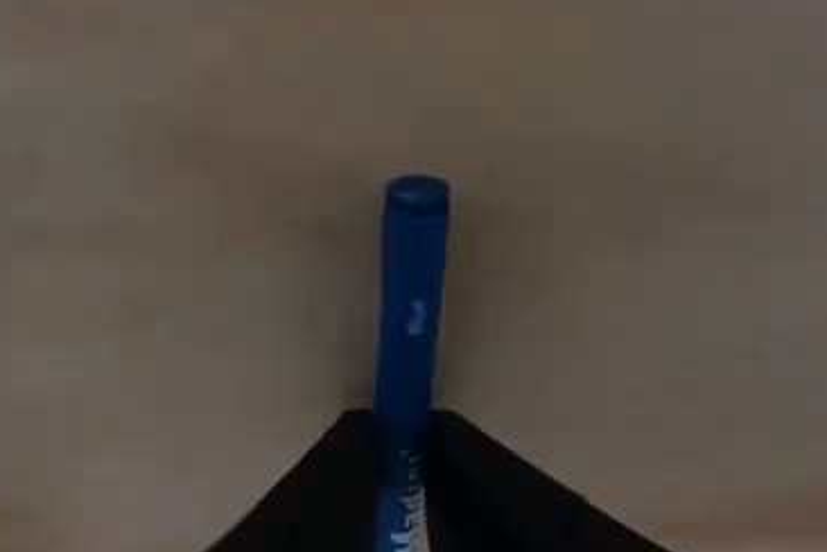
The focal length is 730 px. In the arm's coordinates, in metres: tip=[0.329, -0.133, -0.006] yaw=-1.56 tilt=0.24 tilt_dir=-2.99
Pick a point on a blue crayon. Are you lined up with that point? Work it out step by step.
Blue crayon: at (407, 338)
Spot straight below the gripper: (403, 410)
Error right in the picture ≈ -0.002 m
Error up in the picture ≈ 0.022 m
Picture right, in the arm's axes = (cos(yaw), sin(yaw)) = (cos(-1.56), sin(-1.56)) = (0.011, -1.000)
Picture up, in the arm's axes = (-sin(yaw), cos(yaw)) = (1.000, 0.011)
Move = error right × picture right + error up × picture up = -0.002 × (0.011, -1.000) + 0.022 × (1.000, 0.011) = (0.022, 0.002) m
New position = tip + move = (0.329, -0.133) + (0.022, 0.002) = (0.351, -0.131) m
Distance to move = √(0.022² + 0.002²) = 0.022 m
Lined up (within 0.02 m)? 0.022 ≥ 0.02, so no
